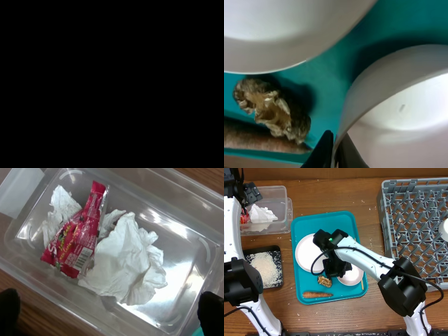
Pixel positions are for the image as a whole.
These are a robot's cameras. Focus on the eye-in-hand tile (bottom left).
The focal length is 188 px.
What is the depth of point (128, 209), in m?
0.30
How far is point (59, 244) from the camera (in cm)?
26.5
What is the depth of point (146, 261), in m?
0.26
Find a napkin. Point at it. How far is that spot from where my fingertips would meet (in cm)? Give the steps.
Where the fingertips would meet: pixel (107, 298), depth ≈ 9.5 cm
Napkin: pixel (126, 261), depth ≈ 26.5 cm
Forward = object depth − fingertip depth = 26.5 − 9.5 = 17.0 cm
Right of the fingertips ≈ 2.4 cm
Down from the fingertips ≈ 0.7 cm
Straight-line distance = √(forward² + right² + down²) = √(17.0² + 2.4² + 0.7²) = 17.2 cm
